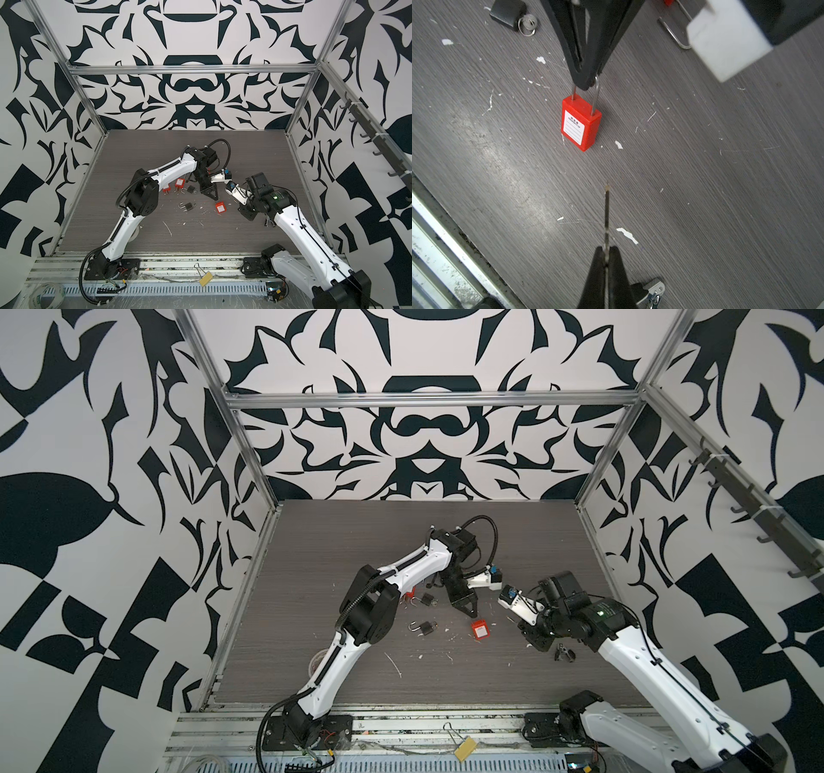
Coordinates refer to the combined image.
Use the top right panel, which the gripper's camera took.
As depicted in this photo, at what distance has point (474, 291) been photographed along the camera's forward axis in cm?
19.5

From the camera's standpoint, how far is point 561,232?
21.5 cm

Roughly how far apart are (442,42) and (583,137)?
0.640 feet

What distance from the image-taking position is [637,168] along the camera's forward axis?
0.23m

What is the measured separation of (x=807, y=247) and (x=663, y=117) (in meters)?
0.29

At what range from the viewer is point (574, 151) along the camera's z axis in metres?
0.22

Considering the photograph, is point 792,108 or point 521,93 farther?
point 792,108

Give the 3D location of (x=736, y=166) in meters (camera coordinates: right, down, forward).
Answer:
(0.167, 0.016, 0.259)

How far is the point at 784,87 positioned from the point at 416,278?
535 millimetres

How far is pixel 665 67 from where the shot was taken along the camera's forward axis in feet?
0.78

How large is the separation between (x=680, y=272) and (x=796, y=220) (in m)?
0.19

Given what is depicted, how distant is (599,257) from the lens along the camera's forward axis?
0.09 metres

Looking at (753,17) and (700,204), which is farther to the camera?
(700,204)

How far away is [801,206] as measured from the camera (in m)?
0.28

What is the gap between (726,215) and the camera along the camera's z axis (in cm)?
25.8

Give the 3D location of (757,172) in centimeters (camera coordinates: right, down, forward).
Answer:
(20.0, 2.4, 26.6)

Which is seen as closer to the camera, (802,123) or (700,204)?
(700,204)
